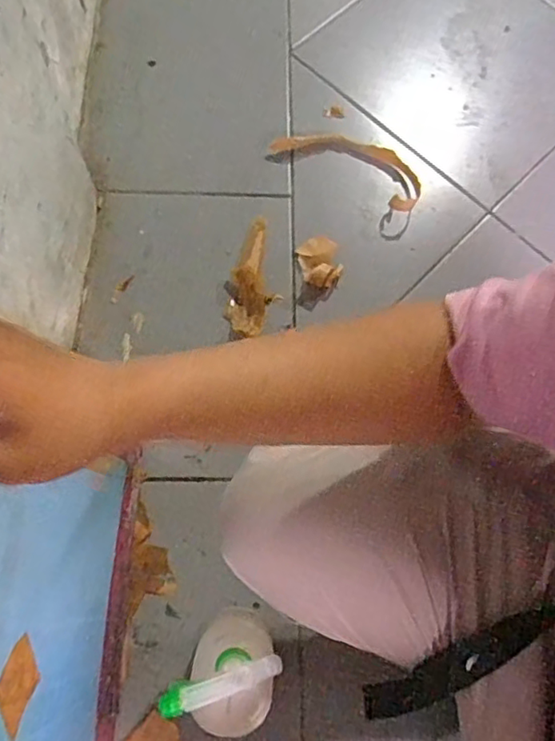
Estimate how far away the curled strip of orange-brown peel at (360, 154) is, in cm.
84.5
